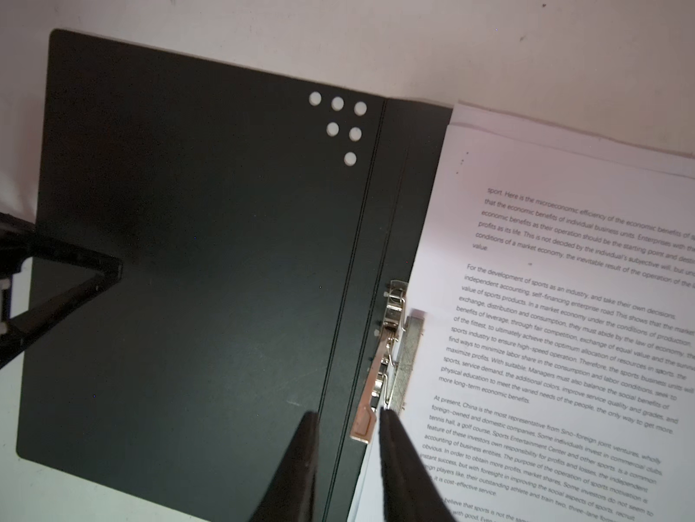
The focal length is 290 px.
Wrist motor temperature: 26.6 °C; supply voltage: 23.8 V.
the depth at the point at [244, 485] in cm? Close to 21.7 centimetres.
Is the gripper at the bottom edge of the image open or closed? The gripper is open, with a visible gap between its two fingers.
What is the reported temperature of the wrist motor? The reported wrist motor temperature is 26.6 °C.
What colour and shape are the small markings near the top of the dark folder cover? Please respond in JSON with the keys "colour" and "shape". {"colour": "white", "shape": "round"}
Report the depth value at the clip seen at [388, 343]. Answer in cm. It's about 19.3 centimetres away.
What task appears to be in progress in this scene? The robot appears to be handling a folder of printed papers, with its gripper positioned near the metal clip.
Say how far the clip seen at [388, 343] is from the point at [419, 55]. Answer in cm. Around 17.1 centimetres, point to point.
